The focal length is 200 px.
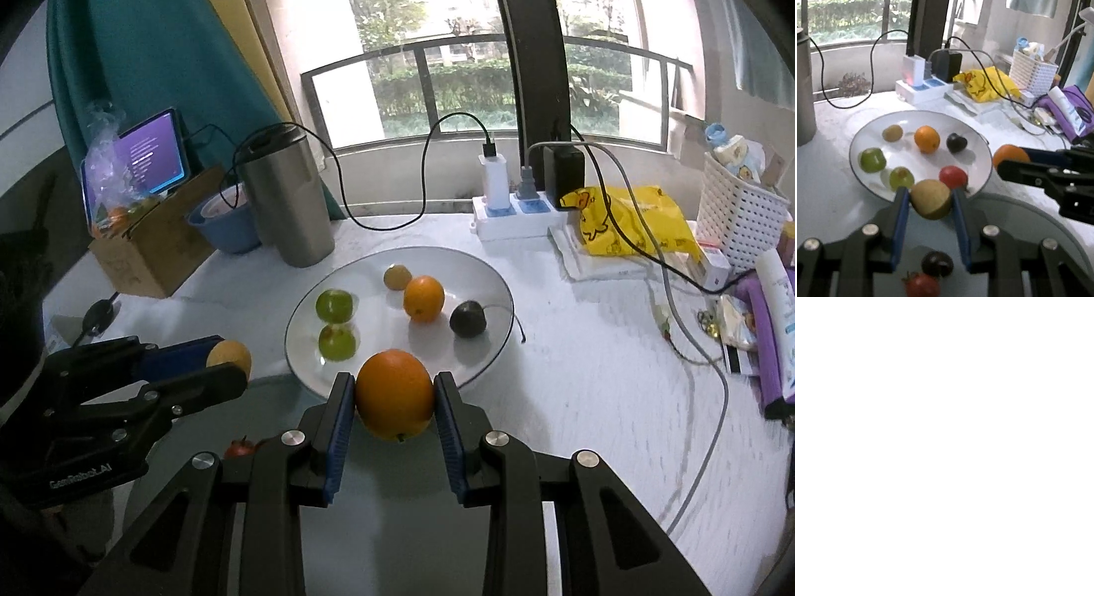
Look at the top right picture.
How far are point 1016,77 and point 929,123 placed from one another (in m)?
0.31

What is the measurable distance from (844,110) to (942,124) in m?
0.18

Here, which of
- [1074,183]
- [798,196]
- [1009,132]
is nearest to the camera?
[1074,183]

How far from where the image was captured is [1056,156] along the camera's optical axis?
16.2cm

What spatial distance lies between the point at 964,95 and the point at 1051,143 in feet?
0.67

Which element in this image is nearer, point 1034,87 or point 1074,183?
point 1074,183

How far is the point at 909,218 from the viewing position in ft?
0.65

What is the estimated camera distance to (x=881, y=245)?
7.2 cm

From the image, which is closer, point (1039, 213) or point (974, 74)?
point (1039, 213)

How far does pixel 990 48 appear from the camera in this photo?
668 mm

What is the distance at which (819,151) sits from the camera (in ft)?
0.78

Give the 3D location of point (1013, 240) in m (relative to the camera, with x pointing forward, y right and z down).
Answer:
(0.072, 0.029, 0.038)

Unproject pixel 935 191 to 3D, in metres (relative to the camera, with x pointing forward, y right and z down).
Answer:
(0.117, -0.005, 0.026)

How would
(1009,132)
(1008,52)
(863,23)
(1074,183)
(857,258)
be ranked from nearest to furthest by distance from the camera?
(857,258) → (1074,183) → (1009,132) → (863,23) → (1008,52)

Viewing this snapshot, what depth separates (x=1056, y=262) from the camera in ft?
0.19

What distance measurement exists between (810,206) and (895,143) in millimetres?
144

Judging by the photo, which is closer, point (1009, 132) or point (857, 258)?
point (857, 258)

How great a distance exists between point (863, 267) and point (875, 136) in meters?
0.23

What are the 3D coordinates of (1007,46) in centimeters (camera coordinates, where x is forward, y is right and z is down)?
(71.1, 26.5, -41.9)

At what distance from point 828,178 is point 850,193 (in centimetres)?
3.7

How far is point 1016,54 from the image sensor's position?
0.45 meters

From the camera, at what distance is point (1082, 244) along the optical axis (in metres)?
0.20

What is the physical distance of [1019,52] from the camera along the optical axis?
1.428 ft
